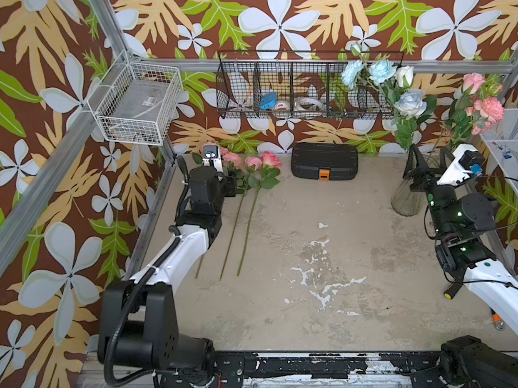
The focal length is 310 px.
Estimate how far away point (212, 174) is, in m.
0.658
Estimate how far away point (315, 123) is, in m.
1.155
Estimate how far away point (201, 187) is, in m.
0.641
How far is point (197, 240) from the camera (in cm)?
58.9
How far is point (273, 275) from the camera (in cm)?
92.5
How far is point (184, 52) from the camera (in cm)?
93.4
